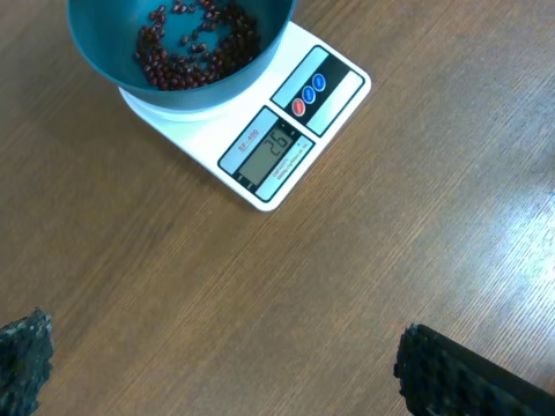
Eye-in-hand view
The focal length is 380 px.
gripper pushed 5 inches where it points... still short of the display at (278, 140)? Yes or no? yes
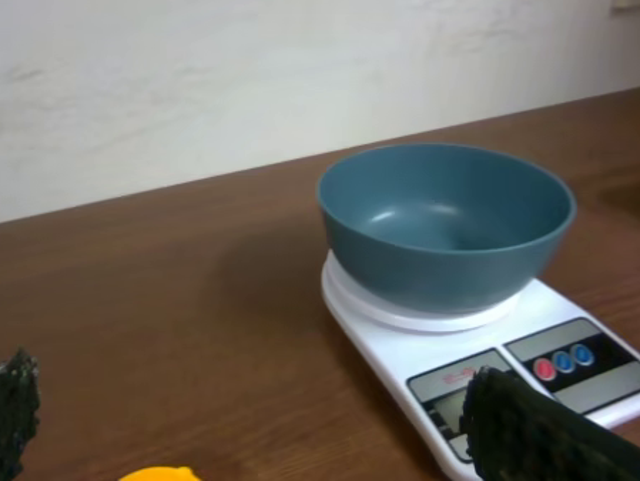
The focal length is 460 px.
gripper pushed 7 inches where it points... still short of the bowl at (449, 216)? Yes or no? yes
